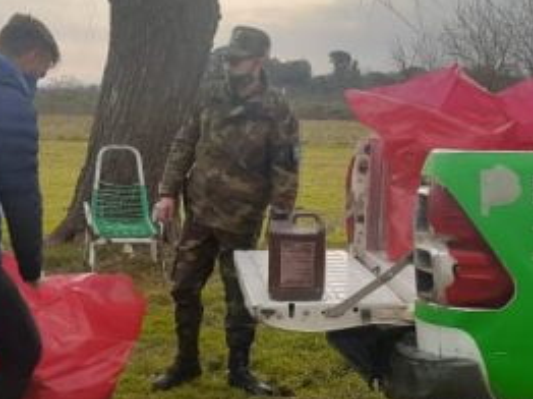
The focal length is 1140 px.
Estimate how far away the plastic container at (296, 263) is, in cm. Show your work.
Endpoints: (297, 211), (297, 303)
Physical size ≈ 37.5 cm
Size in the image = 303 - 211 = 92 px
Depth = focal length × physical size / size in the image = 1140 × 37.5 / 92 = 464.7 cm
